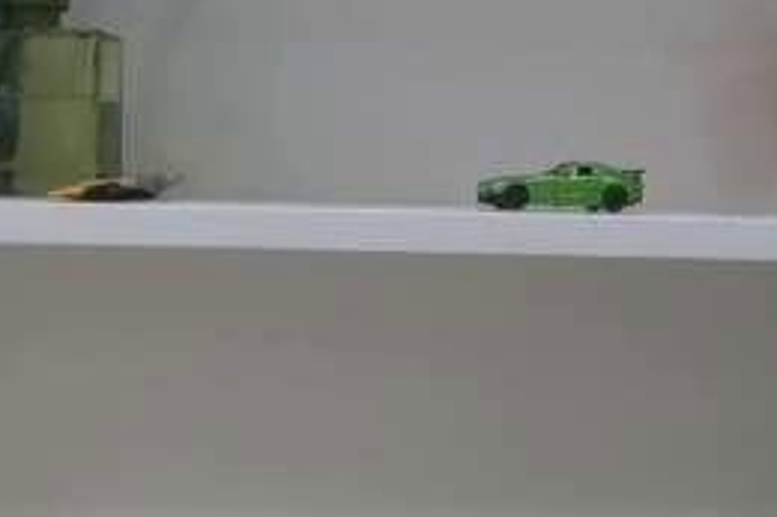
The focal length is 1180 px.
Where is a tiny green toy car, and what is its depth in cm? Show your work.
Location: (578, 183)
Endpoints: (479, 186), (644, 186)
Apparent size = 644 − 479 = 165 px
Actual size ≈ 8.1 cm
Depth = focal length × actual size ÷ apparent size = 1180 × 8.1 ÷ 165 = 57.9 cm
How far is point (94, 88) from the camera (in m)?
0.62
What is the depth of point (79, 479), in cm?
76.7
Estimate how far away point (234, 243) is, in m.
0.51
